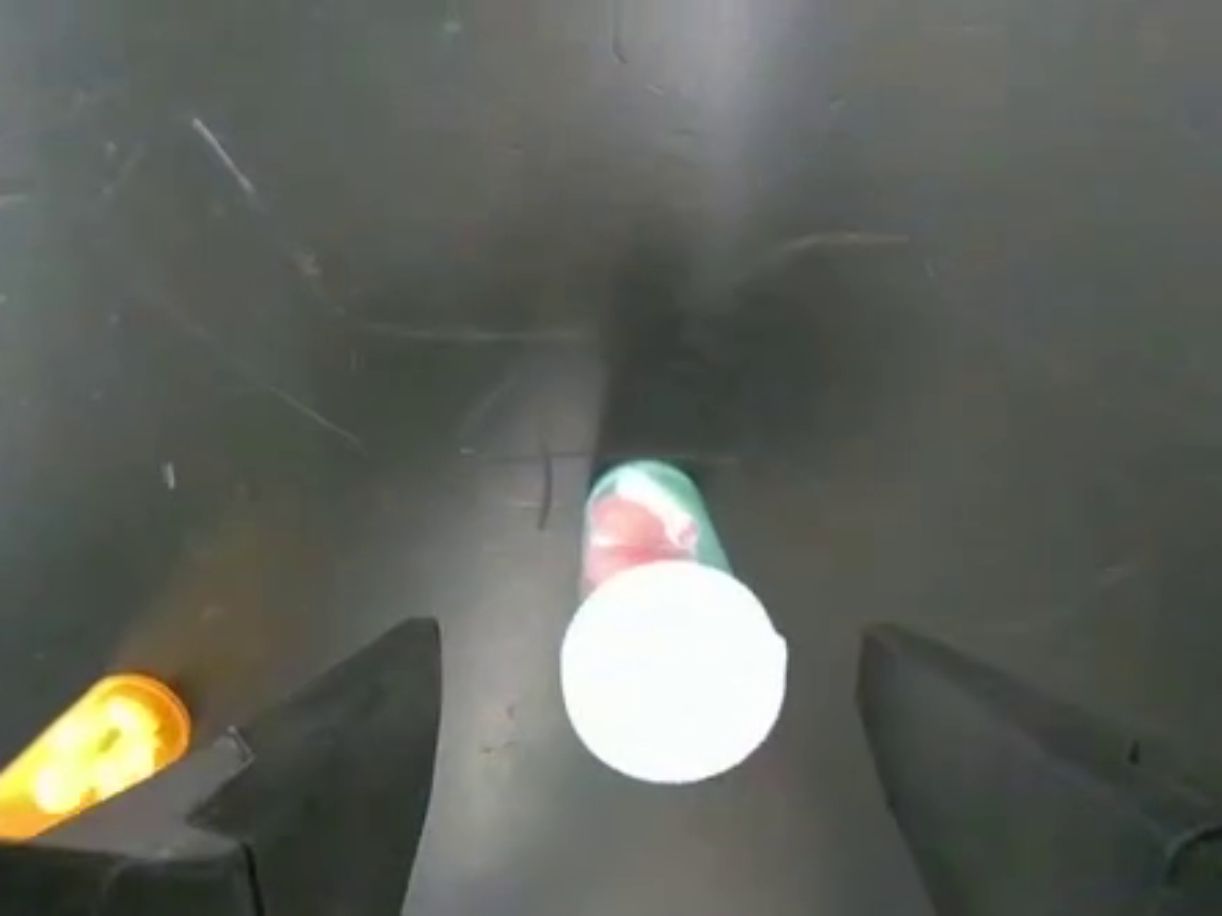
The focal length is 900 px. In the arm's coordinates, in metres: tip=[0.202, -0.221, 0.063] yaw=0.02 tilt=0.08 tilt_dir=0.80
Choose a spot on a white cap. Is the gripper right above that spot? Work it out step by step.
White cap: pixel (671, 655)
Spot straight below the gripper: (649, 636)
Gap right in the image ≈ 0.003 m
Gap up in the image ≈ -0.003 m
Image right, in the arm's axes = (cos(yaw), sin(yaw)) = (cos(0.02), sin(0.02)) = (1.000, 0.020)
Image up, in the arm's axes = (-sin(yaw), cos(yaw)) = (-0.020, 1.000)
Move = gap right * image right + gap up * image up = 0.003 * (1.000, 0.020) + (-0.003) * (-0.020, 1.000) = (0.003, -0.003) m
Goal = tip + move = (0.202, -0.221) + (0.003, -0.003) = (0.205, -0.224) m
Length of the move = sqrt(0.003^2 + (-0.003)^2) = 0.004 m
Lined up (within 0.02 m)? 0.004 < 0.02, so yes
